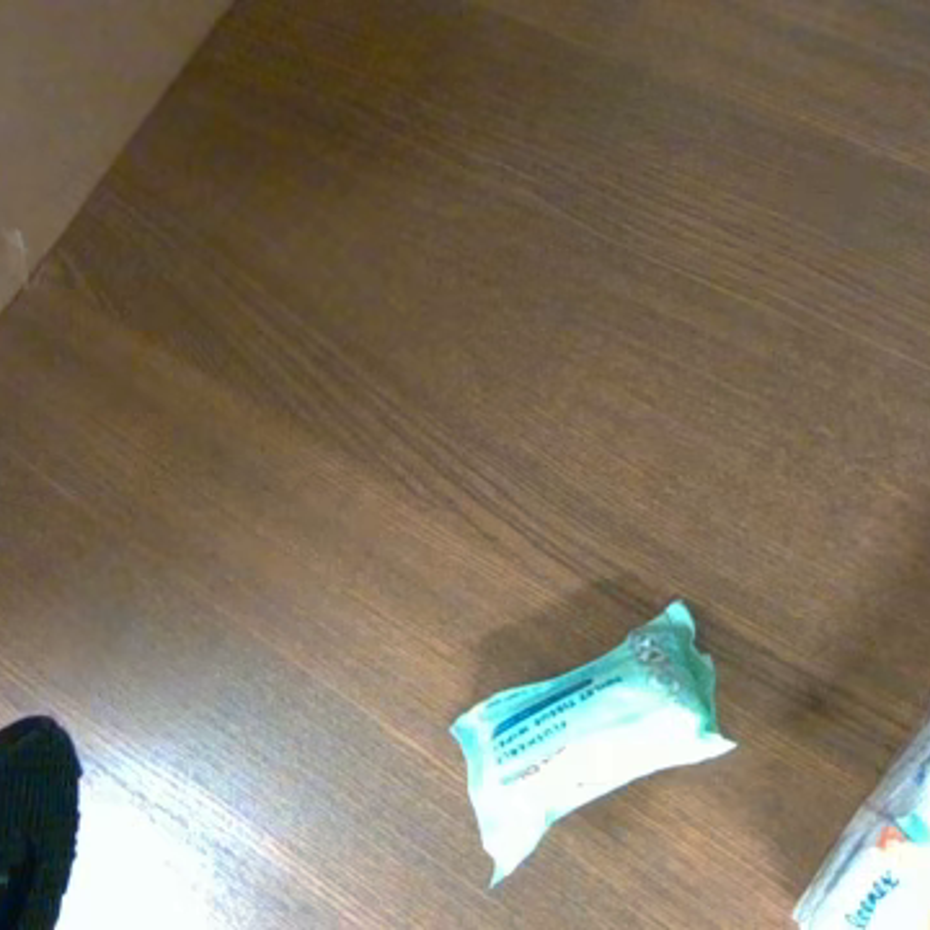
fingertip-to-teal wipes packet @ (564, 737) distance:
0.261 m
